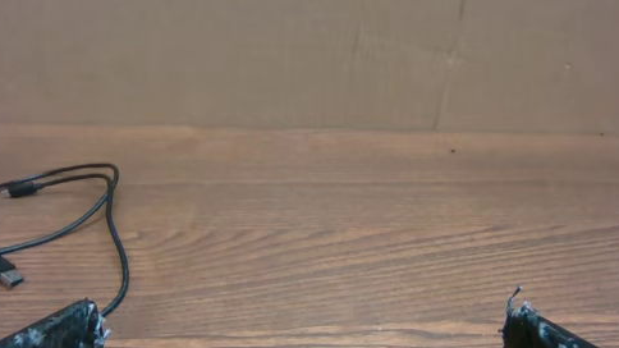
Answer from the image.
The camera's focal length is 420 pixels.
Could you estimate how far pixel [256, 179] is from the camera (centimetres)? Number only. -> 48.6
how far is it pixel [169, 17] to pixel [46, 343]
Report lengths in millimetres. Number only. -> 540
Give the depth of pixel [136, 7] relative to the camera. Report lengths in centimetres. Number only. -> 53.1
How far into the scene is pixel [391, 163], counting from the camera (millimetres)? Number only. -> 549
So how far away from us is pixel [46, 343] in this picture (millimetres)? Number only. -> 74
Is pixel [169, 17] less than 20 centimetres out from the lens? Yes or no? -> No
